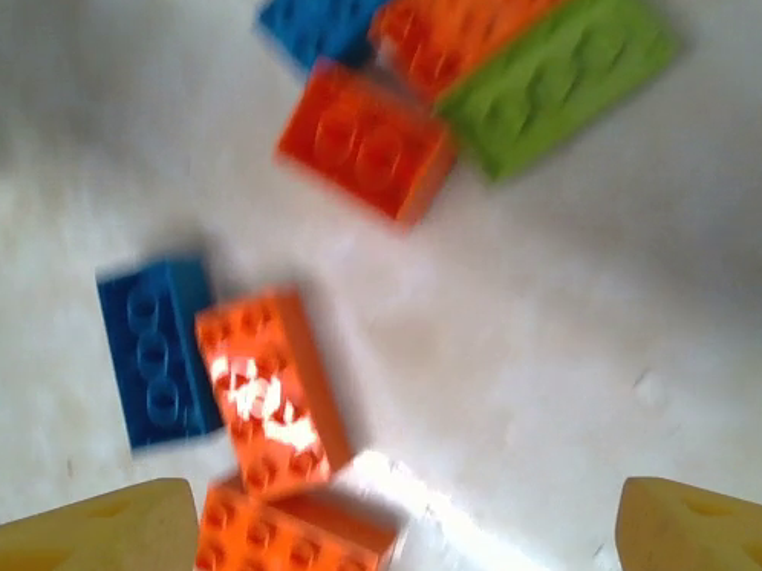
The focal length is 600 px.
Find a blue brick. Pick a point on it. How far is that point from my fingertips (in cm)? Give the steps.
Where the fingertips would meet: pixel (406, 508), depth ≈ 9.3 cm
Blue brick: pixel (155, 351), depth ≈ 20.8 cm
Ahead = object depth − fingertip depth = 20.8 − 9.3 = 11.5 cm
Right of the fingertips ≈ -8.6 cm
Down from the fingertips ≈ -1.1 cm
Straight-line distance = √(ahead² + right² + down²) = √(11.5² + (-8.6)² + (-1.1)²) = 14.4 cm
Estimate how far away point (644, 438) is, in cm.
18.0
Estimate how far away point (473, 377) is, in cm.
19.5
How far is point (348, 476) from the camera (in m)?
0.208
